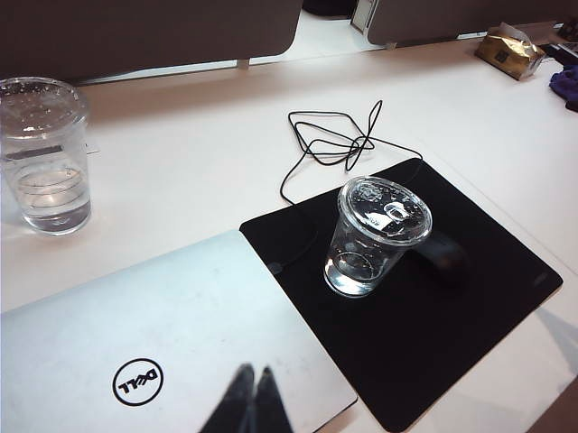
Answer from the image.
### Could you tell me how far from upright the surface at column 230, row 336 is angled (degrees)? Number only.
90

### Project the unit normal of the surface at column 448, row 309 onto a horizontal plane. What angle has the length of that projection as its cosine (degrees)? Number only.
88

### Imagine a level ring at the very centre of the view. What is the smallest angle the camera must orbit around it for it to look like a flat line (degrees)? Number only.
46

